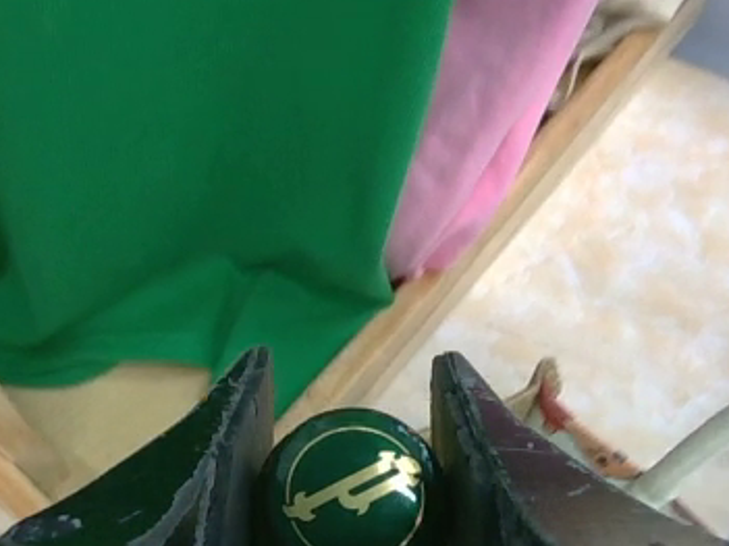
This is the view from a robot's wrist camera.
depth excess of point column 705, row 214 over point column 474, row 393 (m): 0.387
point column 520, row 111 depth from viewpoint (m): 0.341
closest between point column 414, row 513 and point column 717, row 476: point column 414, row 513
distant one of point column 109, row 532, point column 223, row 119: point column 223, row 119
